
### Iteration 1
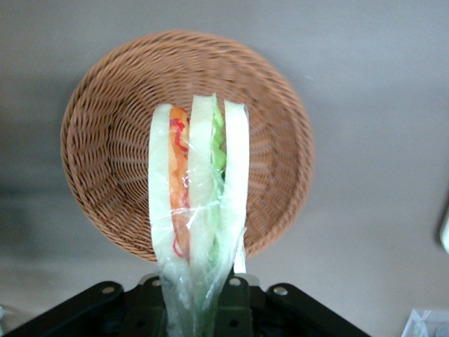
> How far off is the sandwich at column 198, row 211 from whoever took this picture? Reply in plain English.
The depth is 12.6 centimetres.
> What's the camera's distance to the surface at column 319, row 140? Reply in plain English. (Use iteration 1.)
The camera is 36.2 centimetres from the surface at column 319, row 140.
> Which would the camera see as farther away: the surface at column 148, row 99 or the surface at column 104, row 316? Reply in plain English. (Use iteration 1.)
The surface at column 148, row 99 is further.

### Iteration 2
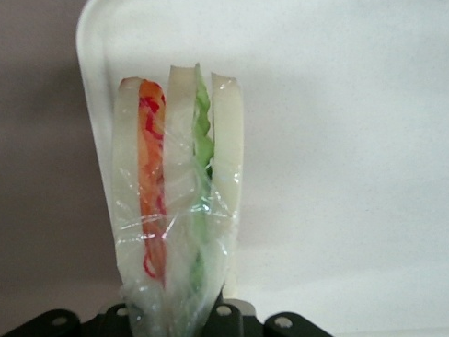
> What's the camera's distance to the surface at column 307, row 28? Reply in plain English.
Somewhere near 19.6 centimetres.
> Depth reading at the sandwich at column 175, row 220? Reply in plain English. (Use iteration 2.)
About 11.9 centimetres.

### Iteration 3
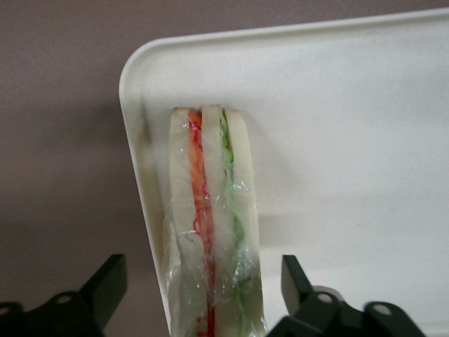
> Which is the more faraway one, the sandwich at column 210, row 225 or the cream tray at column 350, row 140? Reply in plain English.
The cream tray, by depth.
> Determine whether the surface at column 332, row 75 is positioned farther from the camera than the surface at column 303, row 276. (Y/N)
Y
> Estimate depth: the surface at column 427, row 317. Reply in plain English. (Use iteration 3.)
The depth is 24.3 centimetres.
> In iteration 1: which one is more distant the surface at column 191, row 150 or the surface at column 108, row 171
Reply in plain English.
The surface at column 108, row 171 is farther.
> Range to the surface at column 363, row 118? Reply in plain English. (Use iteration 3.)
Roughly 18.9 centimetres from the viewpoint.
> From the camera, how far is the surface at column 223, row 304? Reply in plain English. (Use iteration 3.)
13.1 centimetres.
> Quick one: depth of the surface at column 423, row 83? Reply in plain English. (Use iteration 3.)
The depth is 18.0 centimetres.
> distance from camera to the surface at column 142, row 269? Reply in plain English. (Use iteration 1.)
Looks like 45.0 centimetres.
